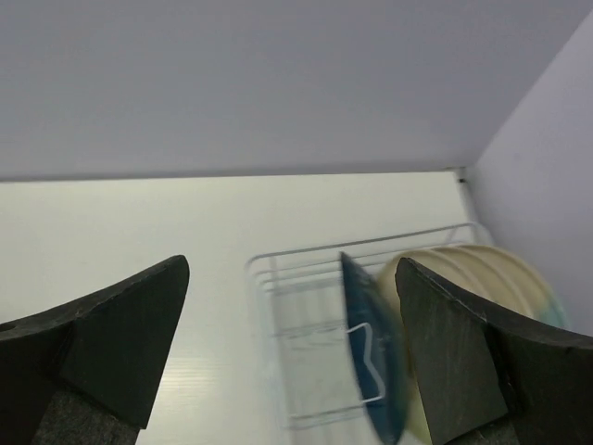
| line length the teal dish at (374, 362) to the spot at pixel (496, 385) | 360 mm |
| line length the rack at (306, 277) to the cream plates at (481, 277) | 241 mm |
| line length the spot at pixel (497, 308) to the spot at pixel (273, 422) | 429 mm |
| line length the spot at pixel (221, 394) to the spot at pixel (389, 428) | 209 mm |
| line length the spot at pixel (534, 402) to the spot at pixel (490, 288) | 337 mm |
